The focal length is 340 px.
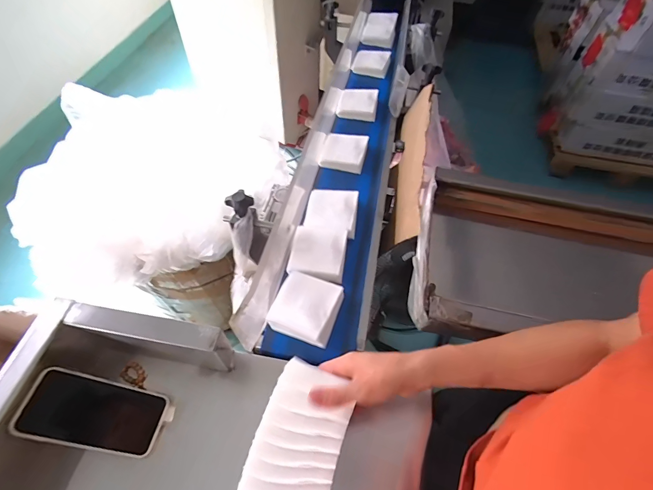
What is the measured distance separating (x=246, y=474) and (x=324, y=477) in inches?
3.22

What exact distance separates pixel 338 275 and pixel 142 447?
358 millimetres

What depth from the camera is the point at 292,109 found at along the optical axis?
1.902m

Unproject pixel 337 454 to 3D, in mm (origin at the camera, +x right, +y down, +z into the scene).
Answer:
(12, 227, 368)

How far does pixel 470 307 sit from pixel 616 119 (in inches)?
87.94

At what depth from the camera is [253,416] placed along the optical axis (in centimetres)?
49.1

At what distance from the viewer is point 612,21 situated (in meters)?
1.798

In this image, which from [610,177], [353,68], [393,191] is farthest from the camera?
[610,177]

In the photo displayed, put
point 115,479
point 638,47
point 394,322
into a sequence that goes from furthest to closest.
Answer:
point 638,47 → point 394,322 → point 115,479

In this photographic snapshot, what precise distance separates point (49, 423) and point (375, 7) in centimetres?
151.5

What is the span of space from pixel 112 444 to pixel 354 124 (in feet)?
2.594

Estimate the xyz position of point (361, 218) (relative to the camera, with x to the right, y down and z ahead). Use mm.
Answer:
(74, -56, 703)

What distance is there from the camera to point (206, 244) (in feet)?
2.561

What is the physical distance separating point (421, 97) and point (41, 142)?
1.964 m

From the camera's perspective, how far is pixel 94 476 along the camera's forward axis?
16.47 inches

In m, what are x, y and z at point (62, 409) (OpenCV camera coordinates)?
(-0.316, 0.196, 0.405)

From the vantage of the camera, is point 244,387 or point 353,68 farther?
point 353,68

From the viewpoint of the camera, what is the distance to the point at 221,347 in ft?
1.728

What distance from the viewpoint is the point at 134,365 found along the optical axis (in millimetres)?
498

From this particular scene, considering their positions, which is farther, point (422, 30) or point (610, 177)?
point (610, 177)

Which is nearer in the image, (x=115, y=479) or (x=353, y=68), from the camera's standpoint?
(x=115, y=479)

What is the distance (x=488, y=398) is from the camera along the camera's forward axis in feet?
1.336

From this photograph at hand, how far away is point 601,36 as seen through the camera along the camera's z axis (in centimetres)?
183.9
